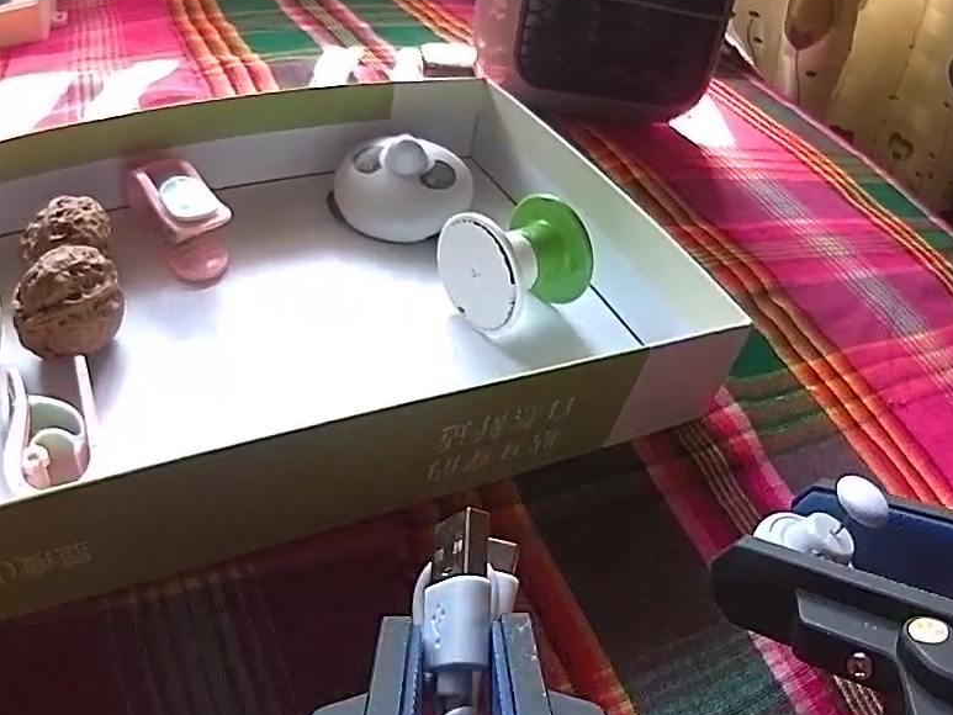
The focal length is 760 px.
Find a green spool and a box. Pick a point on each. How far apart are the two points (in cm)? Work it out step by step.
Green spool: at (551, 227), depth ≈ 20.6 cm
Box: at (318, 388), depth ≈ 18.9 cm
Gap across the image ≈ 7.7 cm
Depth gap = 20.6 − 18.9 = 1.7 cm
Straight-line distance = √(gap across the image² + depth gap²) = √(7.7² + 1.7²) = 7.9 cm
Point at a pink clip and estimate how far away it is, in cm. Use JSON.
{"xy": [181, 210], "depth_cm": 19.6}
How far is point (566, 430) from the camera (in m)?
0.17
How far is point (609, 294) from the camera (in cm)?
22.6
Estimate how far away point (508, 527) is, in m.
0.17
